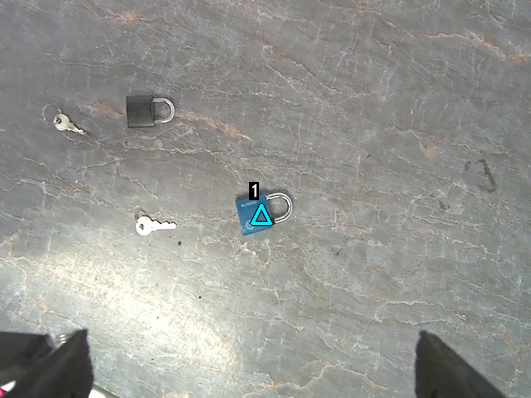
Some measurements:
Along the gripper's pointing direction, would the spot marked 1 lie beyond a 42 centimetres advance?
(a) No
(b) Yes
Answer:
(a)
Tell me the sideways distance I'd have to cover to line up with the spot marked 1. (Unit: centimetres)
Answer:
Right by 1.3 centimetres.
